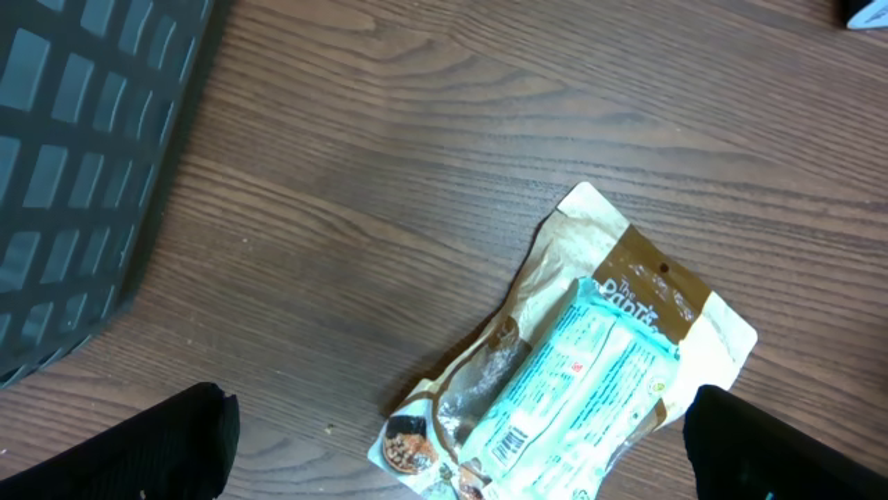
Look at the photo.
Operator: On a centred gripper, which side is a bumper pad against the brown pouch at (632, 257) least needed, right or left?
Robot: left
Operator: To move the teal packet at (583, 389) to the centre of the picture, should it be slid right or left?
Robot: left
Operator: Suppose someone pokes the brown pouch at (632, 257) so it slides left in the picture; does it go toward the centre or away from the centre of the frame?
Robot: toward the centre
